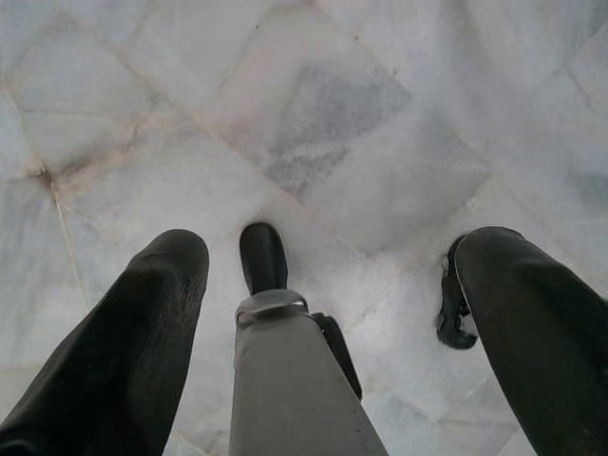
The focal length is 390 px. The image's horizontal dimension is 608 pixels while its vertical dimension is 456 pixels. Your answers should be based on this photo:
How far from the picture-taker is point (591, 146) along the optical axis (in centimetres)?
63.1

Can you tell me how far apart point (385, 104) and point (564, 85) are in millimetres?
291

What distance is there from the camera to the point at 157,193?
60.7 centimetres

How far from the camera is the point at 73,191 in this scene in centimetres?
60.1

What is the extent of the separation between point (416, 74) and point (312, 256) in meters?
0.33

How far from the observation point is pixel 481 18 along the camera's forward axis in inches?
23.31

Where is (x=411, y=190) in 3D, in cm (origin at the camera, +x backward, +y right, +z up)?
(-62.7, 16.3, 6.4)

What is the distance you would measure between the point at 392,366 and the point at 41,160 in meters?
0.66

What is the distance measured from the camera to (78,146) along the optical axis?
1.936 ft

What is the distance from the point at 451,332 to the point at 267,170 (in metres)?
0.41

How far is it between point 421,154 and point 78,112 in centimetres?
53.7

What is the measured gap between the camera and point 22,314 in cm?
63.3

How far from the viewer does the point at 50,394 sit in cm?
11.9

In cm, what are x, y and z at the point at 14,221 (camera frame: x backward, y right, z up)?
(-60.5, -47.2, 1.3)

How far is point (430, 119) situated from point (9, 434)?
2.034 feet

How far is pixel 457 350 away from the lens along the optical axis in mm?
668

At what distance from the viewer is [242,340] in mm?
335

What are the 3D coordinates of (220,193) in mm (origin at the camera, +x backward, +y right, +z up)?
(-611, -143, 58)
